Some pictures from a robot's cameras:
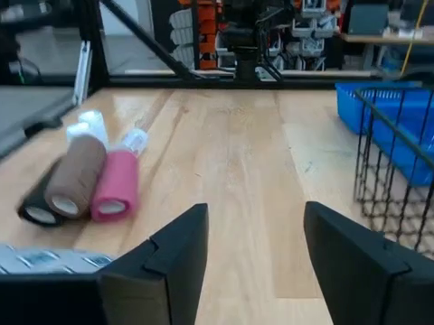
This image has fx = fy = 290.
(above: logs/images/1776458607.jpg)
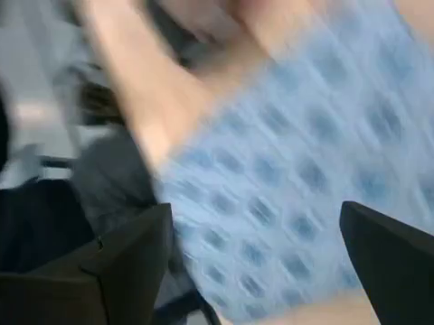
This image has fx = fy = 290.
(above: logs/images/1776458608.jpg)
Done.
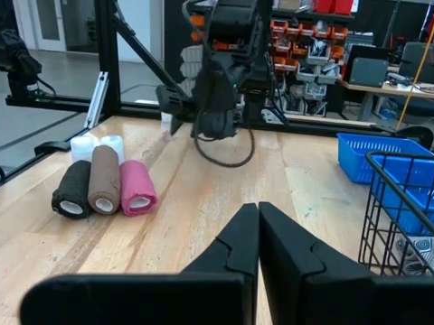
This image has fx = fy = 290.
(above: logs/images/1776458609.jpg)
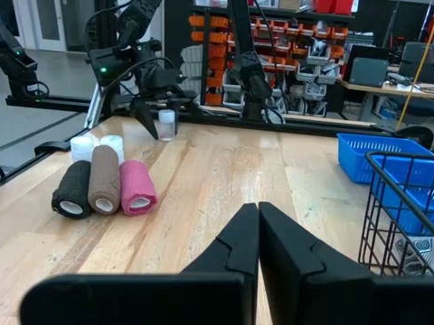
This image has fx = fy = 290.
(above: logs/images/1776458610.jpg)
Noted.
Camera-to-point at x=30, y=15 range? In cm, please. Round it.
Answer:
502 cm
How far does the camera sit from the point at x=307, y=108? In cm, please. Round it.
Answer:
233 cm
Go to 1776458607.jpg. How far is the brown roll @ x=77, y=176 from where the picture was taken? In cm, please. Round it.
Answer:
30 cm
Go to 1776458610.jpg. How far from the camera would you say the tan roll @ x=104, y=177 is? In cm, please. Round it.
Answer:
38 cm
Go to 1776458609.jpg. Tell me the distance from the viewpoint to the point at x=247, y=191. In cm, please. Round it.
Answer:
45 cm
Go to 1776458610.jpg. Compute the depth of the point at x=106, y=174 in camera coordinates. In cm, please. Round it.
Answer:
38 cm
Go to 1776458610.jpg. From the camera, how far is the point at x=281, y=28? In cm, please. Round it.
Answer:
213 cm
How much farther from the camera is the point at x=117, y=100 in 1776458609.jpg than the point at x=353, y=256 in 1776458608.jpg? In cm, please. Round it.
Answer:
66 cm
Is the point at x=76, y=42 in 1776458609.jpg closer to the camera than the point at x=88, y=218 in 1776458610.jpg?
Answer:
No
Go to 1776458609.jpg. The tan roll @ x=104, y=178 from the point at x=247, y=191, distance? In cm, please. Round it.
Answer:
21 cm
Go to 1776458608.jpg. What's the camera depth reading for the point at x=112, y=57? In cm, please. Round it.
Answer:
38 cm
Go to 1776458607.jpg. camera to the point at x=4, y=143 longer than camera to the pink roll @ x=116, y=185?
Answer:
Yes
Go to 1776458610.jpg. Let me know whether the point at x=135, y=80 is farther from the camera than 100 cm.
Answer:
No
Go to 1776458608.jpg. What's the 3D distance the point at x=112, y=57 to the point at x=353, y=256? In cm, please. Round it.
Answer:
38 cm
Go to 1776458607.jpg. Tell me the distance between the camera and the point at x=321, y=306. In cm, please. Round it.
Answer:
22 cm
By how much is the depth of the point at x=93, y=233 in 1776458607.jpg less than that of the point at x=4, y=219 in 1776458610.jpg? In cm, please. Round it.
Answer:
6 cm
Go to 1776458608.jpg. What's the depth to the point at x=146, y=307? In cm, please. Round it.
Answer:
8 cm
